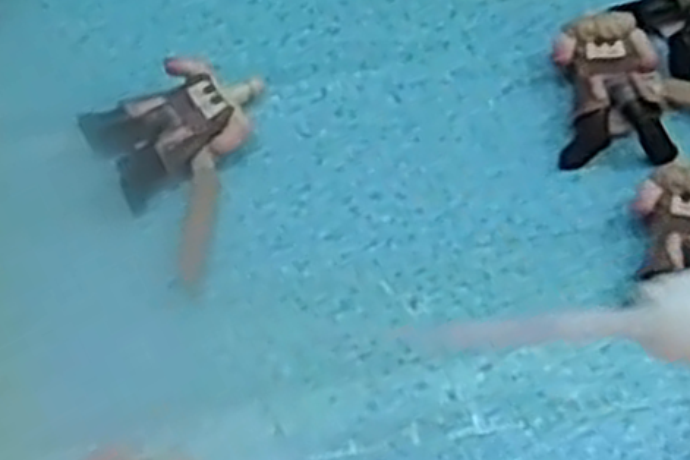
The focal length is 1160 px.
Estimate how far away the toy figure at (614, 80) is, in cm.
39.8
